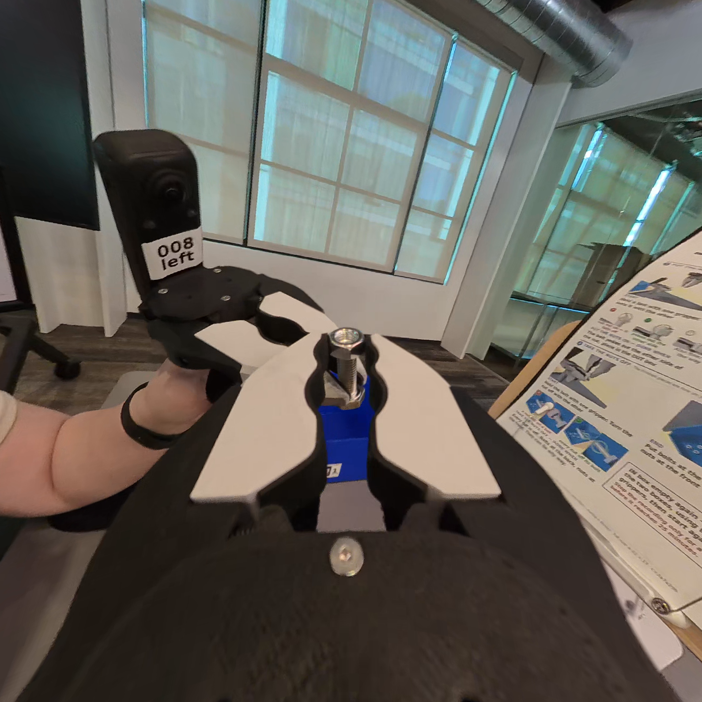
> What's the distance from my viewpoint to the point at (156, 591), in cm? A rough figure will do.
5 centimetres.
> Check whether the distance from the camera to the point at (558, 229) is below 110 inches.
no
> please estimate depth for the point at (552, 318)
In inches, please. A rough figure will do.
158 inches.
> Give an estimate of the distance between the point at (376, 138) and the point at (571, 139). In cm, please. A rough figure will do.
Looks like 189 centimetres.
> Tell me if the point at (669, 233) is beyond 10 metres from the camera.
no
